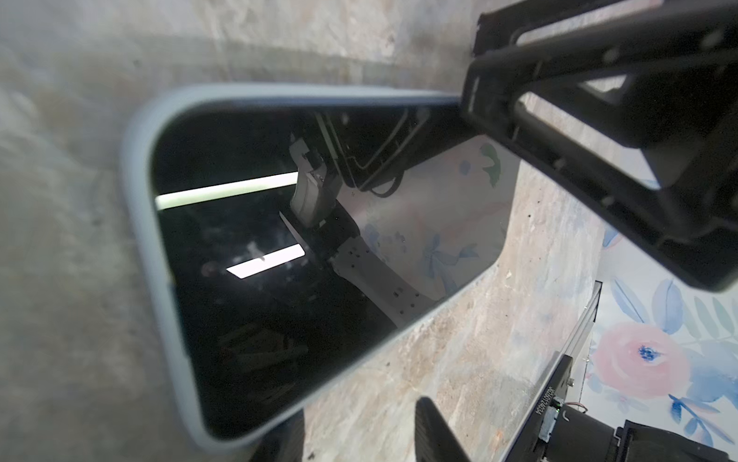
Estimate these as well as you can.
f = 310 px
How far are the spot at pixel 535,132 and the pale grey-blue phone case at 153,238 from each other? Approximately 3.8 inches
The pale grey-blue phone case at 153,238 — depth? Approximately 2.2 inches
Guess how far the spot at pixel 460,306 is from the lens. Approximately 6.6 inches
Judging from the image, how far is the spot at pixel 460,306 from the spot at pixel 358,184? Approximately 4.3 inches
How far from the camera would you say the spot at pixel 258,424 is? Approximately 3.1 inches
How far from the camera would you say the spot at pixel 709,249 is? Approximately 3.1 inches
